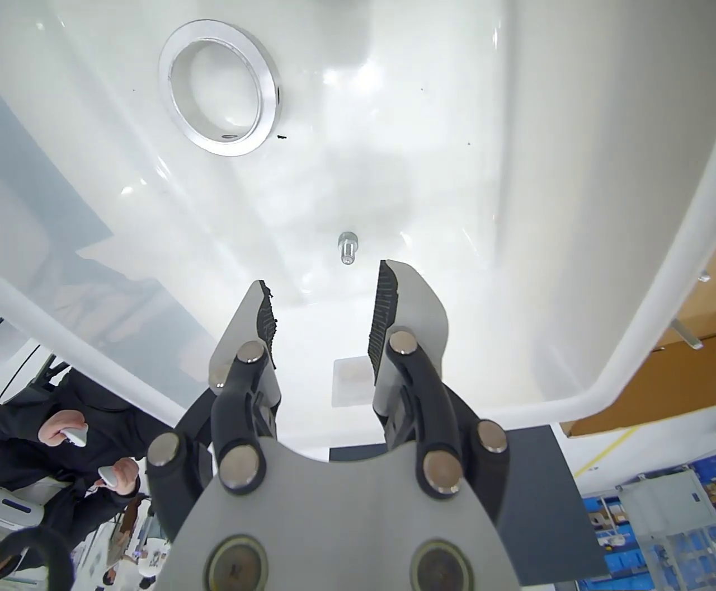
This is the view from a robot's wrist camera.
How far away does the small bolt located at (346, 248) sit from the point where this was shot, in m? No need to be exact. About 0.16 metres.
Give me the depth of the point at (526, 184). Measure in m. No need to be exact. About 0.14 metres.
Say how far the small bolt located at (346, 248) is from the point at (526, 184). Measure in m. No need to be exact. About 0.11 metres.
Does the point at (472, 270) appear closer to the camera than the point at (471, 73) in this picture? No.
